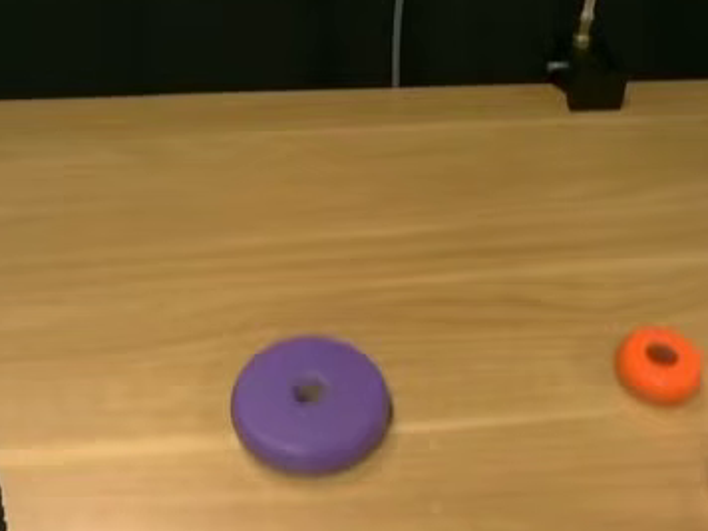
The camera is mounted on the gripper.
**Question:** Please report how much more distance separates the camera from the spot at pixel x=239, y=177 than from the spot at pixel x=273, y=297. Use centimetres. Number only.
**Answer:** 9.2

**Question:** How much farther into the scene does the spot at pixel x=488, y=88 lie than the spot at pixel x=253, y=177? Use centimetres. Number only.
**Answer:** 10.5

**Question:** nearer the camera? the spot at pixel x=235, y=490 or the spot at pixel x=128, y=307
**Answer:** spot at pixel x=235, y=490

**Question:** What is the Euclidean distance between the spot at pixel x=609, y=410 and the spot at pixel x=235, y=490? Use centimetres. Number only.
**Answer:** 19.2

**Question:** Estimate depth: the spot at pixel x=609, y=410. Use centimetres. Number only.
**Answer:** 40.4

